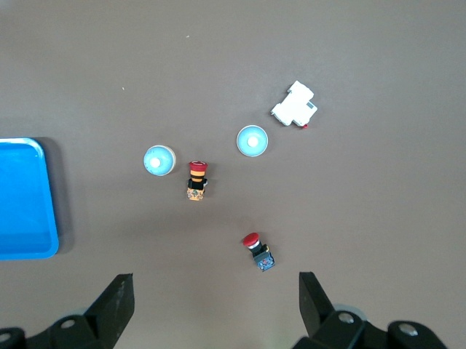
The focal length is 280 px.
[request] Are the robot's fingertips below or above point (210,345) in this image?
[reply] above
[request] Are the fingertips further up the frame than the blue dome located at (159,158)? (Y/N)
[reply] N
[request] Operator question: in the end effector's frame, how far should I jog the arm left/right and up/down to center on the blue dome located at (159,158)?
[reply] 13.4 centimetres to the left and 4.8 centimetres up
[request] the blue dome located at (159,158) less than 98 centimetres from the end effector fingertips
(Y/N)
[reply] Y
